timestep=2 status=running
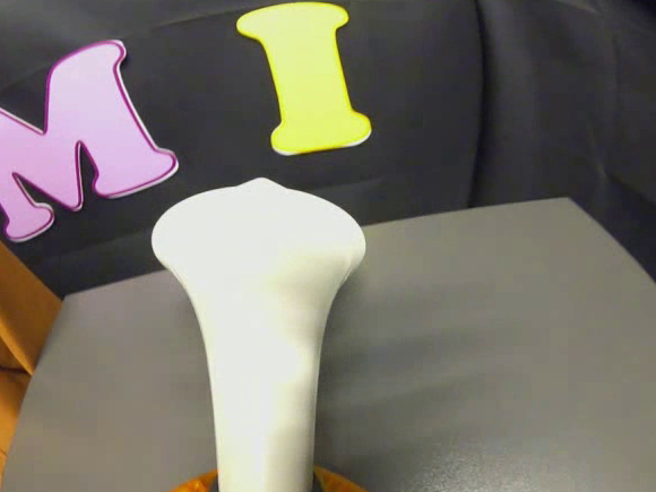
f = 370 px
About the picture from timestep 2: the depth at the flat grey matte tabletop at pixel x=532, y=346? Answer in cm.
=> 19 cm.
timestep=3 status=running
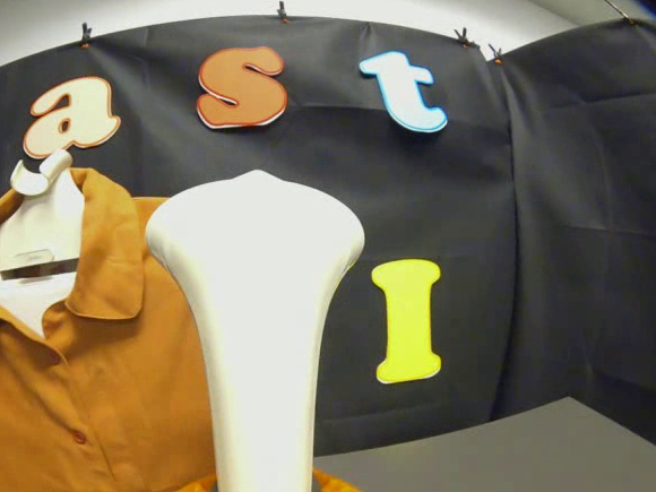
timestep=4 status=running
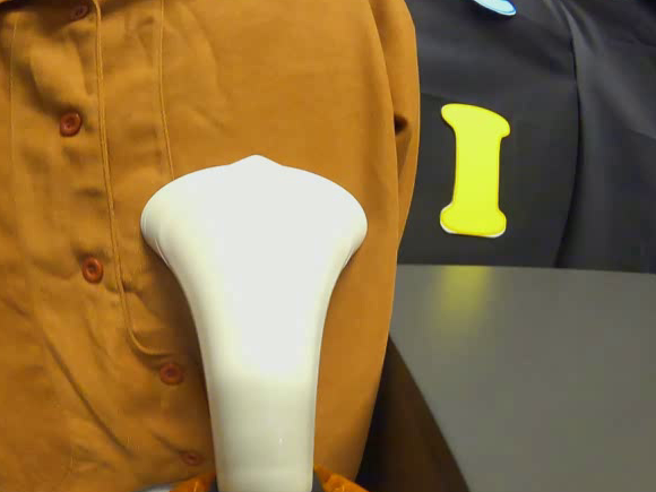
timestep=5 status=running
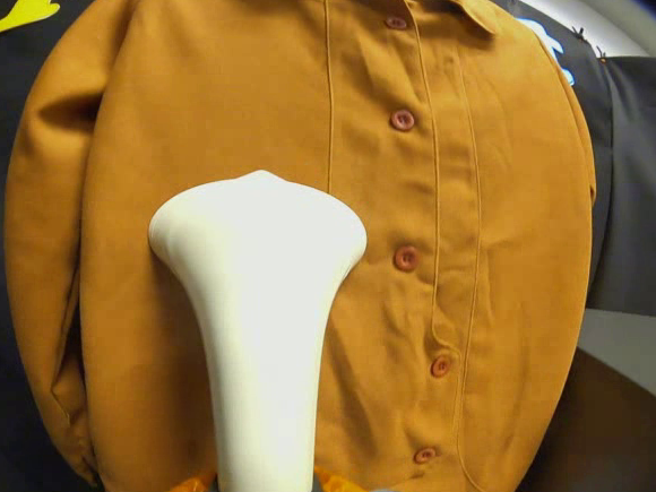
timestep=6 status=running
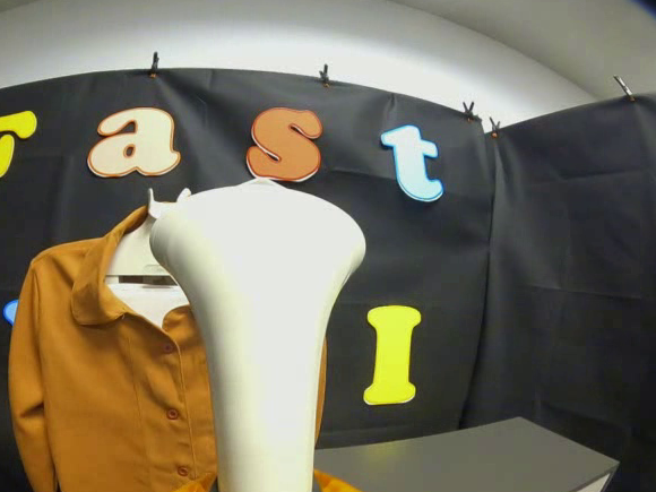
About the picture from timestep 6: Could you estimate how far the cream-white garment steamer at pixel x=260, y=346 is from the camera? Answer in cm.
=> 11 cm.
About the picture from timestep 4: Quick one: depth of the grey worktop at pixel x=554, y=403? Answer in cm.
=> 15 cm.
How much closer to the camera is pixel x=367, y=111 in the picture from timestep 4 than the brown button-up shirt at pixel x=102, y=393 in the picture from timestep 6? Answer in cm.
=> 17 cm.
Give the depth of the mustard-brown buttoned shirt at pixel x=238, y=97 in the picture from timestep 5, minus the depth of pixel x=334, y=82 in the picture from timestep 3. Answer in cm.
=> -58 cm.
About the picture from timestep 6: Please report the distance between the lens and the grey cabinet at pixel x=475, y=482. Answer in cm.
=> 41 cm.
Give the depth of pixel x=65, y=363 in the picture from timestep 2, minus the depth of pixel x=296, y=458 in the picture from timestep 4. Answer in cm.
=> 12 cm.
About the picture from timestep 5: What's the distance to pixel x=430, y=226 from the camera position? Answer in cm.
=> 21 cm.
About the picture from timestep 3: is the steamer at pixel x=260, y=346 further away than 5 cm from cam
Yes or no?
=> Yes.
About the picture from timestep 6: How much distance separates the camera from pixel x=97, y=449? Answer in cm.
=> 32 cm.
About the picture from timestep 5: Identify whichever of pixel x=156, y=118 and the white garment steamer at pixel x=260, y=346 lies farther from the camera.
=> Pixel x=156, y=118.
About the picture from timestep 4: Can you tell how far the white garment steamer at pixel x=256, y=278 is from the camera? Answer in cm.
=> 12 cm.
